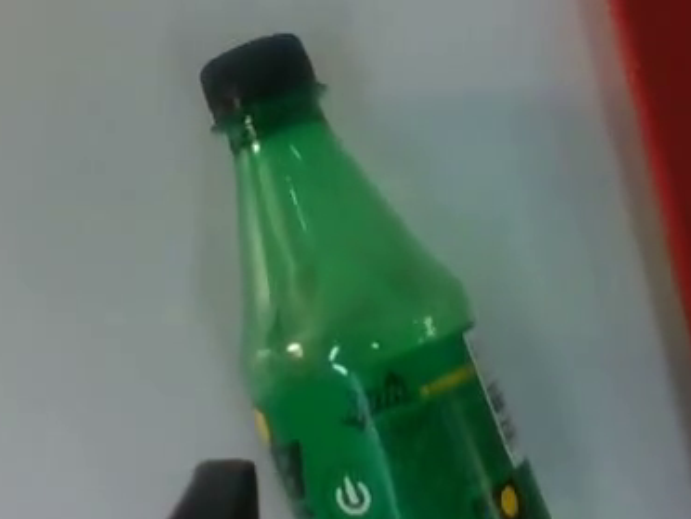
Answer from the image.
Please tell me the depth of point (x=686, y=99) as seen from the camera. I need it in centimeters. 33.3 centimeters, roughly.
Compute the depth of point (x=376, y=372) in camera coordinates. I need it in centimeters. Close to 25.9 centimeters.
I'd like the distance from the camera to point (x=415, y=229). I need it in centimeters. It's about 32.0 centimeters away.
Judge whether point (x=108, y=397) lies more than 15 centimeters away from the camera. Yep.
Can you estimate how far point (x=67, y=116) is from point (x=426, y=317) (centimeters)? Around 11.7 centimeters, point to point.
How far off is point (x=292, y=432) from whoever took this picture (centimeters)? Approximately 26.5 centimeters.
